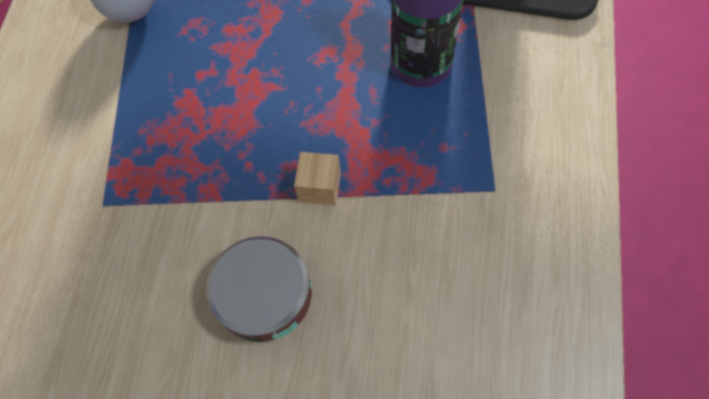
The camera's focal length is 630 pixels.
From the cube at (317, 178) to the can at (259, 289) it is 10.9 cm.
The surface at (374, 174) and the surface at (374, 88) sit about 9.5 cm from each other.
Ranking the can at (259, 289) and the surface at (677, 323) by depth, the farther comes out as the surface at (677, 323).
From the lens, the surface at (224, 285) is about 51.4 cm away.
